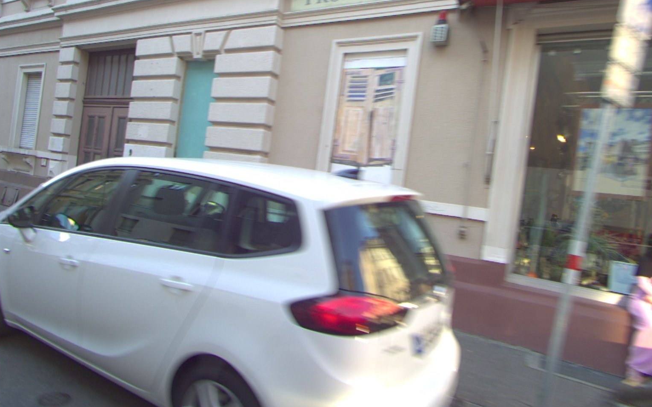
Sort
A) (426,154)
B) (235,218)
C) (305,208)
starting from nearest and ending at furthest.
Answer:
1. (305,208)
2. (235,218)
3. (426,154)

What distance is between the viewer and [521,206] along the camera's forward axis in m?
5.29

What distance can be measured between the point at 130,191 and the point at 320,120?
405 centimetres

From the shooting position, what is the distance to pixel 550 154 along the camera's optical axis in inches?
529

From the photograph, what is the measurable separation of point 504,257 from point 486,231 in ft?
1.17

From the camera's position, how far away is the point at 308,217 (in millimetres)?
2060

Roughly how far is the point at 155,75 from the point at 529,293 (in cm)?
729

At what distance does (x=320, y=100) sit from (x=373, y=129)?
3.26 feet

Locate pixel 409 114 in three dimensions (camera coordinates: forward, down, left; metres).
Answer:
(5.65, -1.15, -1.12)

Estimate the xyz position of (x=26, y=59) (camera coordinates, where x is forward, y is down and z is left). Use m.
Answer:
(10.95, -3.69, 8.00)

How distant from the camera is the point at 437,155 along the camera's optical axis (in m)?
5.48

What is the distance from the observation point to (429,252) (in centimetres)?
253

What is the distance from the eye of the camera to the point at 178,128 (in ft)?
26.2

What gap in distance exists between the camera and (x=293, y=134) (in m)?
6.64

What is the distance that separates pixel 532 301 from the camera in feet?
15.7

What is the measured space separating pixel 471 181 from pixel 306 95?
2.81m

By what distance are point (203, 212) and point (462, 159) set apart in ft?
12.7

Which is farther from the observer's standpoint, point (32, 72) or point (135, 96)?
point (32, 72)

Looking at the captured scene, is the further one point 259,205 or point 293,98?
point 293,98

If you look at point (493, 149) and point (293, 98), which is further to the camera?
point (293, 98)

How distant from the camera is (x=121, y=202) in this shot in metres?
2.70

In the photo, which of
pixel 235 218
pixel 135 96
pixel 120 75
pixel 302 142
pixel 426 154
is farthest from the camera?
pixel 120 75

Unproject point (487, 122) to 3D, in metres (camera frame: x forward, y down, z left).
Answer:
(5.21, -0.97, -1.99)
